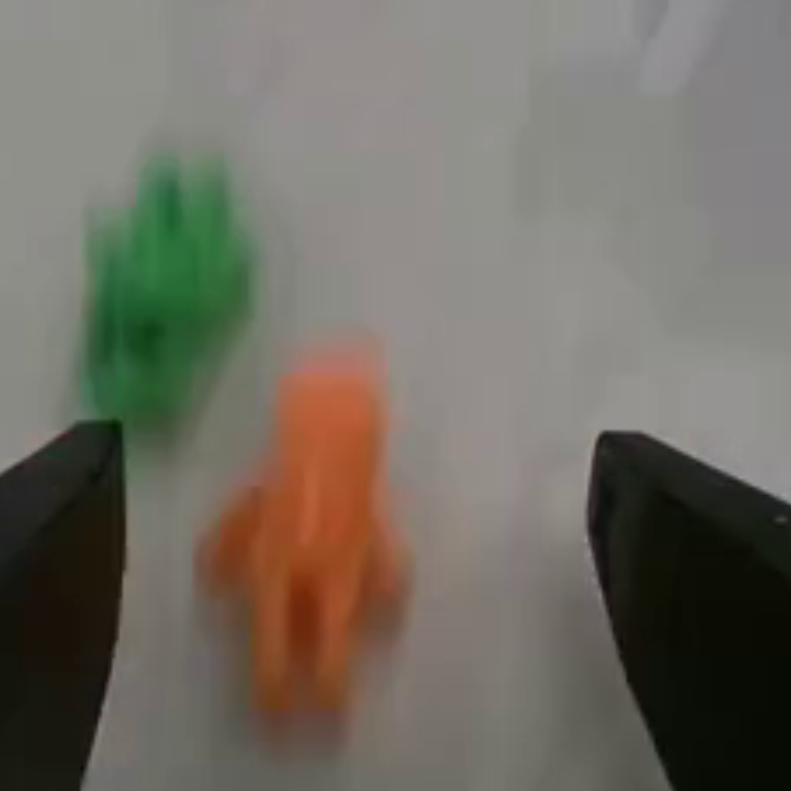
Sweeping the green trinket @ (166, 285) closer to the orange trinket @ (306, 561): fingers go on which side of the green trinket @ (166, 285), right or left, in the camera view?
left
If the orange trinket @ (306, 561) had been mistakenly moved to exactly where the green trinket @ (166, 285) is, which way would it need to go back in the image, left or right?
right
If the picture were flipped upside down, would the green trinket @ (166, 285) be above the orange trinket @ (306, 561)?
no
